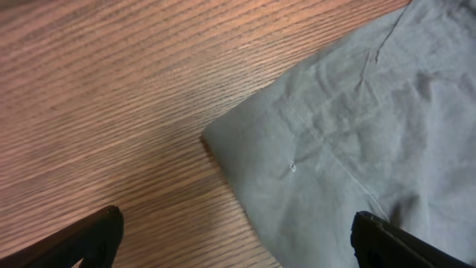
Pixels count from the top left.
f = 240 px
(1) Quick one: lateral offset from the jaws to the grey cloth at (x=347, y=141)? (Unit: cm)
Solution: right: 8.1 centimetres
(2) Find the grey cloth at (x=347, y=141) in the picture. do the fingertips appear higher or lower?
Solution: lower
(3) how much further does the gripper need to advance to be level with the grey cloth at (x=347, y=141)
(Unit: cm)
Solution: 8.6 centimetres
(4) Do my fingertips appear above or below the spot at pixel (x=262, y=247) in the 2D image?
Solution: above
